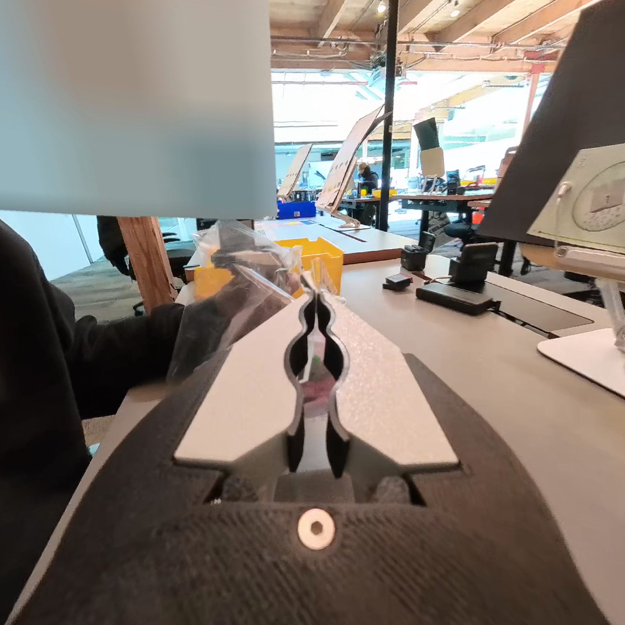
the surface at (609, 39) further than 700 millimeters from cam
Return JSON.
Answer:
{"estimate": false}
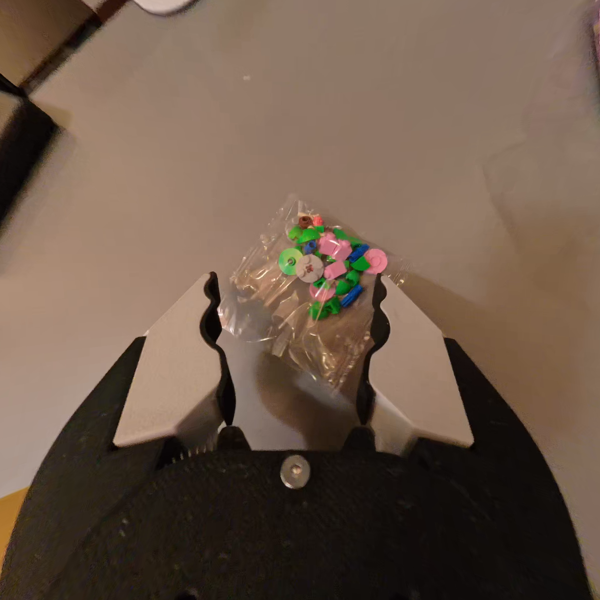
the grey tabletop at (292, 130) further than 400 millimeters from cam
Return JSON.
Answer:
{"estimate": false}
